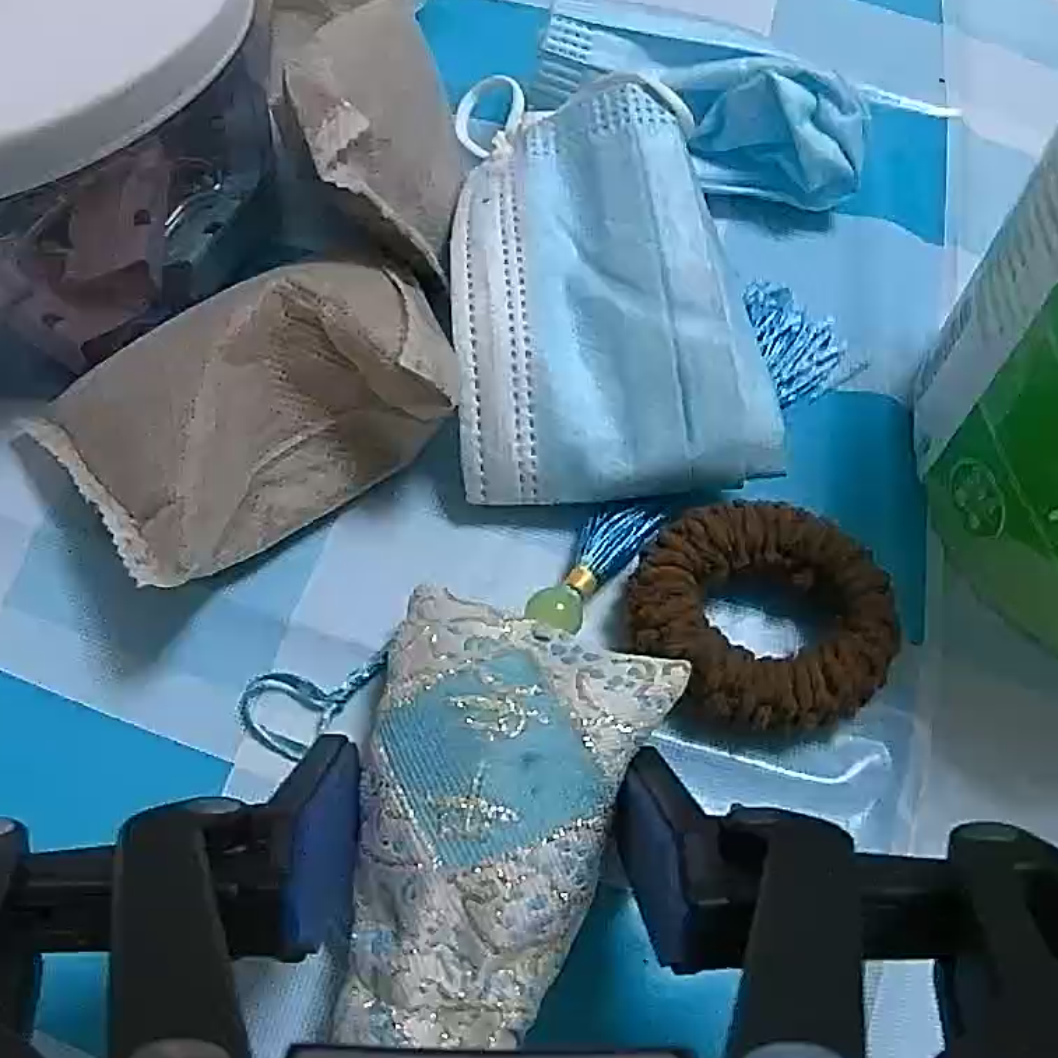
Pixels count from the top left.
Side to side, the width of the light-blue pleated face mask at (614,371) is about 2.0 inches.
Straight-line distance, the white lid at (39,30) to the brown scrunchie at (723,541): 6.0 inches.
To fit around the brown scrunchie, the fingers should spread 1.8 inches.
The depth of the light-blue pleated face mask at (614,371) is 7.2 inches.
